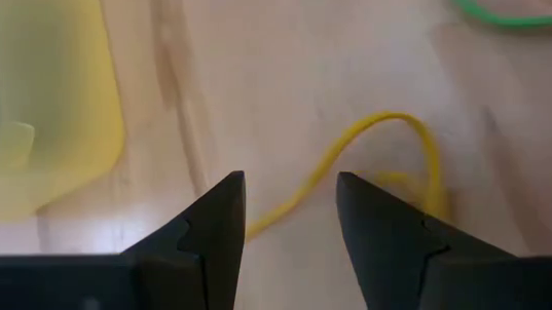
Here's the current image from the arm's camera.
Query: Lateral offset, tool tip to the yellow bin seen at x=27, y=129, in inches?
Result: 3.7 in to the left
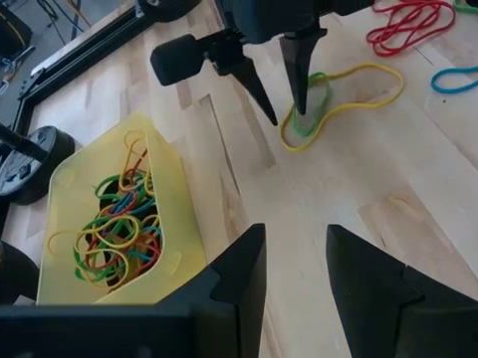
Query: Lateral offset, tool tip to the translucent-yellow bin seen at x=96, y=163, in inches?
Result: 8.0 in to the left
